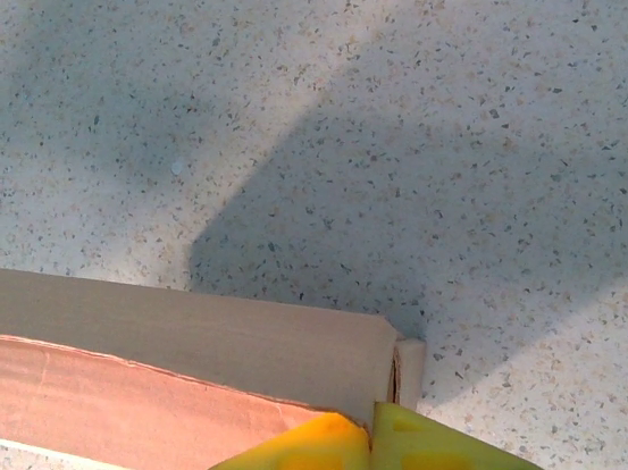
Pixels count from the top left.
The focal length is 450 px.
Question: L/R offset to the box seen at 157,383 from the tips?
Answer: 44 mm to the left.

